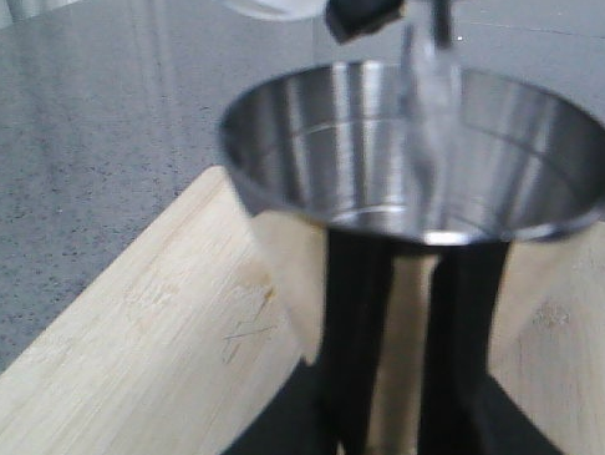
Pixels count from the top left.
Calculate the gripper-frame translation, excluding approach, that aligns the gripper with the jigger @ 397,297. Answer: Right: 0 millimetres and up: 44 millimetres.
